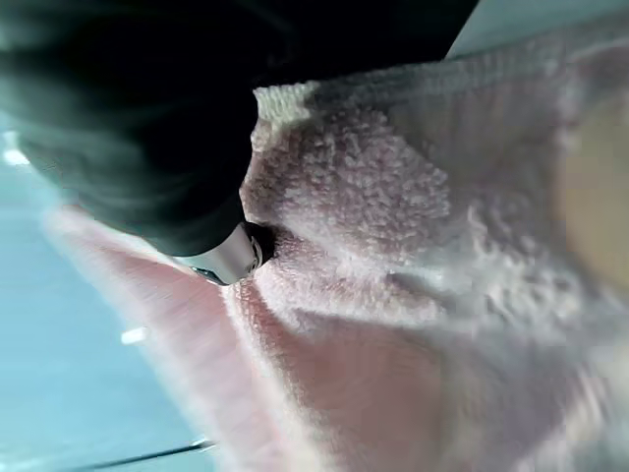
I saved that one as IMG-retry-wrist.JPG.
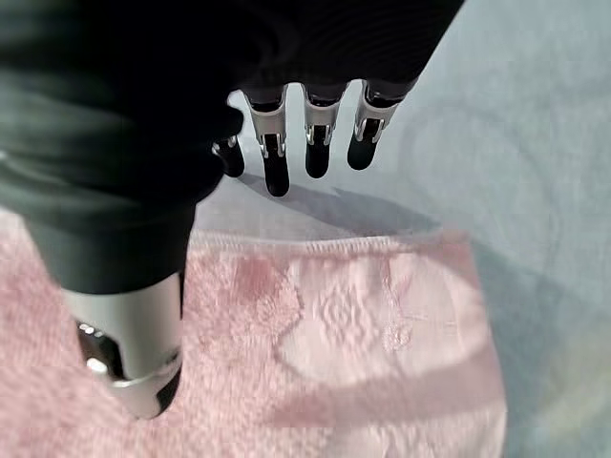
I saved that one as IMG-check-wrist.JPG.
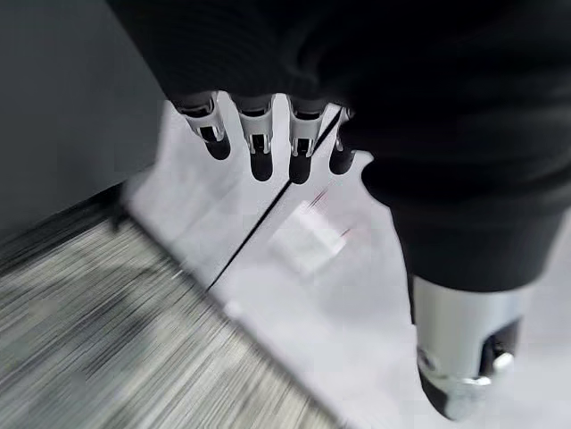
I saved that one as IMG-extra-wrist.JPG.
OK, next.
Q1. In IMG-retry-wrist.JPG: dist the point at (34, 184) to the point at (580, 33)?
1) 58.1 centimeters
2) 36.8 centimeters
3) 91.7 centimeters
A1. 2)

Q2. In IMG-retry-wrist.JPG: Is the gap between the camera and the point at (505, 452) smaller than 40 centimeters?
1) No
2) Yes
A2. 2)

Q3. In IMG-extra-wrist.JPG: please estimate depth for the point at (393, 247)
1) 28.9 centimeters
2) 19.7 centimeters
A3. 1)

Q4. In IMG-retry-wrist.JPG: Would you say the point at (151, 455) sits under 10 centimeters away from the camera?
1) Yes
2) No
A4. 2)

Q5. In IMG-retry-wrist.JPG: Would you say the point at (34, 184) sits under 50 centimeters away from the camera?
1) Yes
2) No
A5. 1)

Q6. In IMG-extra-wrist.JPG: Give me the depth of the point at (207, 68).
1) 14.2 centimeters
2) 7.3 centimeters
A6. 2)

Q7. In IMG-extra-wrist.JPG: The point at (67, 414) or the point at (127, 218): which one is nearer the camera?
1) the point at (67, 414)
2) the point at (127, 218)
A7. 1)

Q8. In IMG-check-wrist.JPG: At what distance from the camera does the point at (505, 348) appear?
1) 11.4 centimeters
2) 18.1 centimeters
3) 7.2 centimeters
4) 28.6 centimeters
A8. 4)

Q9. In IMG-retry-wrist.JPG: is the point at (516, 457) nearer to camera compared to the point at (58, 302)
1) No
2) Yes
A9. 2)

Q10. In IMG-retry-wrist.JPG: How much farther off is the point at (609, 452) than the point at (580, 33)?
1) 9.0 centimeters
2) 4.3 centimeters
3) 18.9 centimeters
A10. 2)

